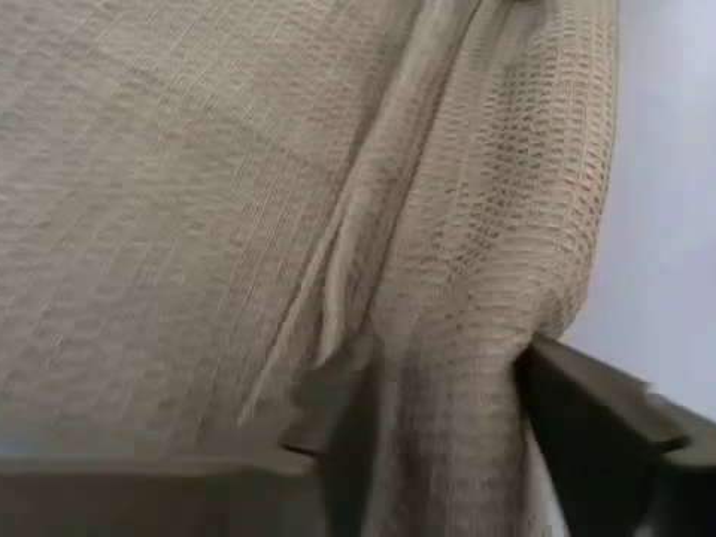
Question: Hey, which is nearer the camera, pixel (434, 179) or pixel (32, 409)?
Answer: pixel (32, 409)

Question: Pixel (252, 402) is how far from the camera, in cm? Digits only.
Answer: 10.5

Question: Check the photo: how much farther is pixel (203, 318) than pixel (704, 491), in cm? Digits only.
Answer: 6.1

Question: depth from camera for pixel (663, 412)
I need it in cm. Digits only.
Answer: 6.3

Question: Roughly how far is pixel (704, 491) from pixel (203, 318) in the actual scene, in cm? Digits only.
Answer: 9.1

